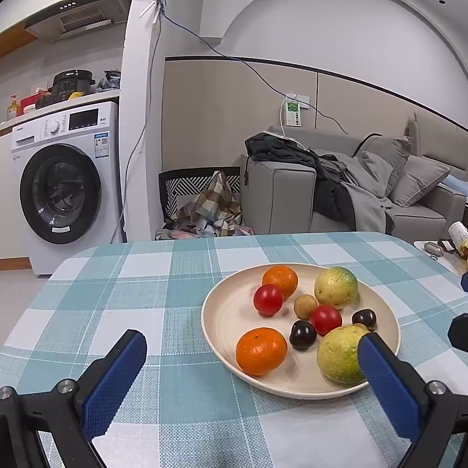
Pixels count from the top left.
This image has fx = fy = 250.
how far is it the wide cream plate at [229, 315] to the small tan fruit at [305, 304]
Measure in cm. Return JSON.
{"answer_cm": 7.9}
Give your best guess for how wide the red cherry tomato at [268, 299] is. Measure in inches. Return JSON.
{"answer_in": 1.2}
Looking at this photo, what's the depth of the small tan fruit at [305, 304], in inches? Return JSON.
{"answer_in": 9.8}
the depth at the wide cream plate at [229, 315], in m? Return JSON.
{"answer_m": 0.259}
